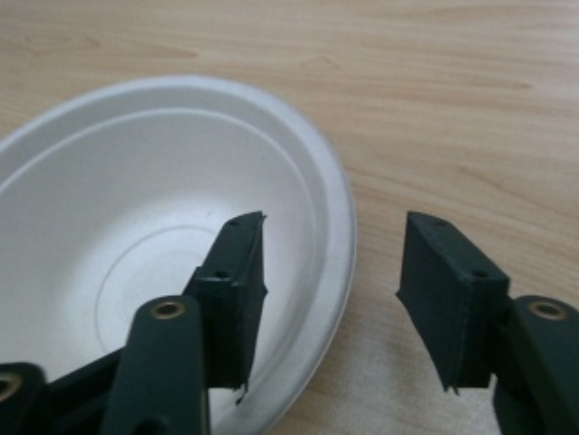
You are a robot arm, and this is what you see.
<question>For the white paper bowl @ [100, 236] and the spot at pixel [368, 385], whose distance to the camera is larger?</question>
<answer>white paper bowl @ [100, 236]</answer>
<question>Need depth of the spot at pixel [436, 193] from the camera. Give it in inches.</question>
<answer>6.2</answer>
<question>I need to know: is the spot at pixel [427, 58] over 5 inches from the camera? Answer yes or no.</question>
<answer>Yes</answer>
